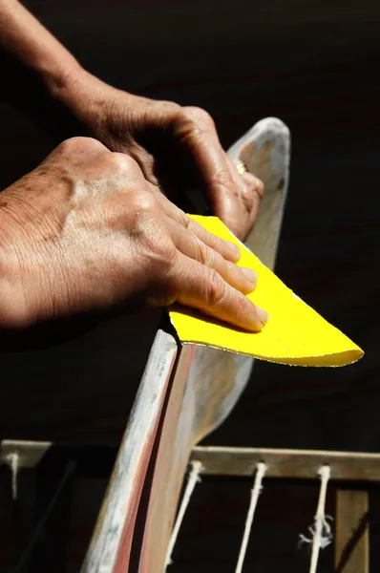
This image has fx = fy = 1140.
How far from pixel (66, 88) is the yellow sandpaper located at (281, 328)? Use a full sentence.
The estimated distance from pixel (66, 88) to the yellow sandpaper located at (281, 328) is 347 mm.
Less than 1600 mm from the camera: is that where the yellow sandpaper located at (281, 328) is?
yes
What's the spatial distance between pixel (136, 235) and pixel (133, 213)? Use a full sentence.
Measured point to point, pixel (136, 235) and pixel (133, 213) are 16 mm apart.
